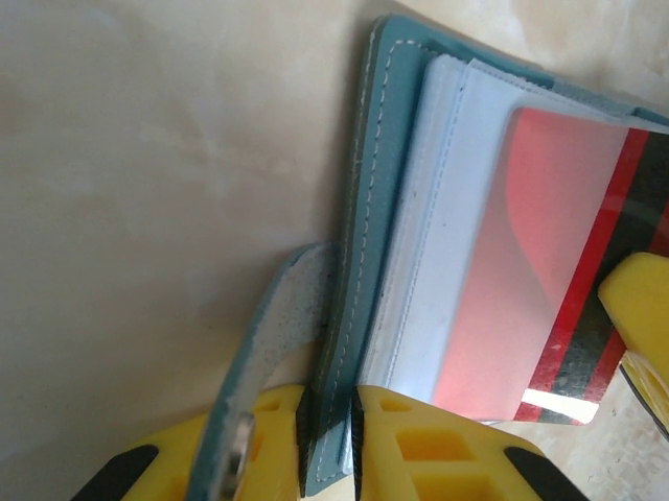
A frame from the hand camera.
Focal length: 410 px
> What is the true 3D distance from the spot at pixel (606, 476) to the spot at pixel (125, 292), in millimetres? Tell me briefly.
Estimated: 354 mm.
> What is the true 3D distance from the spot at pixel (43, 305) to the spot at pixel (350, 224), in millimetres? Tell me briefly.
Estimated: 52 mm.
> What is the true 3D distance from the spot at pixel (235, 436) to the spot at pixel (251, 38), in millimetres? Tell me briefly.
Estimated: 60 mm.
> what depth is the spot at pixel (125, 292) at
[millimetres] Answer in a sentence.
It's roughly 63 mm from the lens.
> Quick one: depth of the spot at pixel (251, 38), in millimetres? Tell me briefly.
61 mm, roughly.
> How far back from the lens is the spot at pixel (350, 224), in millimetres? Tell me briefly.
Around 80 mm.
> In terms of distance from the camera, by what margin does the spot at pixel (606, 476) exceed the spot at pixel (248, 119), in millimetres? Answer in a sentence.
I'd say 222 mm.
